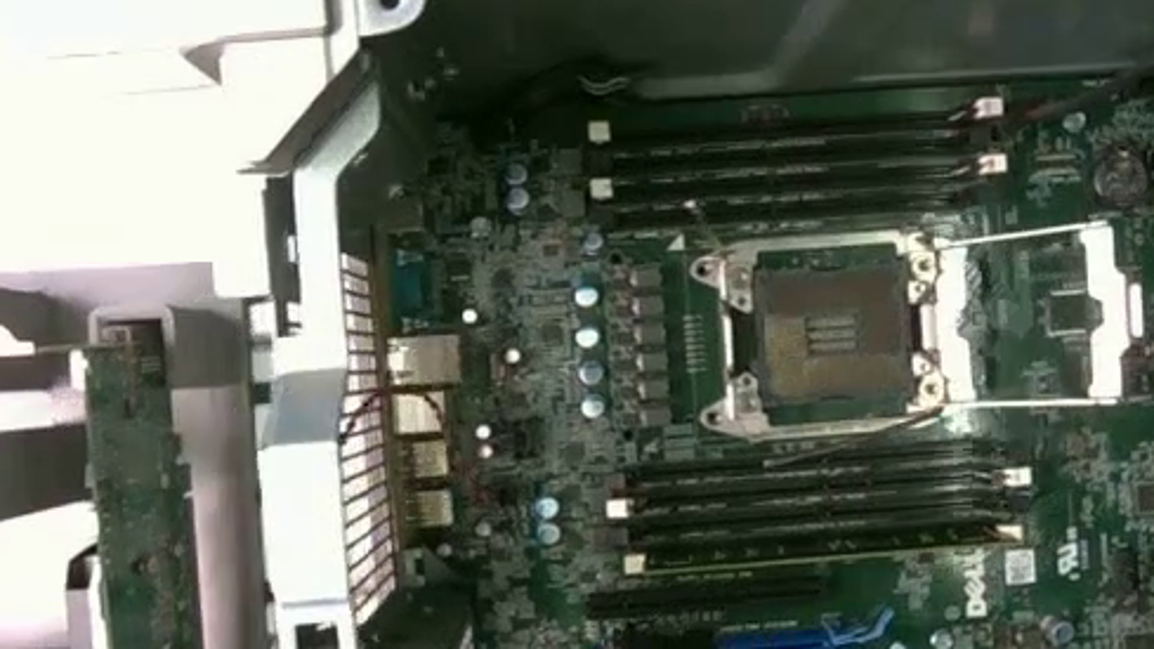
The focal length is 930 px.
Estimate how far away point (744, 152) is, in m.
0.348
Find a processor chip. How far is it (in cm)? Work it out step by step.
Position in the image: (836, 326)
Endpoints: (761, 337), (909, 328)
Size in the image = √((909 − 761)² + (337 − 328)²) = 148 px
Actual size ≈ 5.6 cm
Depth = focal length × actual size / size in the image = 930 × 5.6 / 148 = 35.2 cm
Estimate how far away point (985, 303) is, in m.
0.353
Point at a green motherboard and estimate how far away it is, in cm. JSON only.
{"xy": [815, 381], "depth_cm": 35.1}
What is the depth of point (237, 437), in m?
0.365
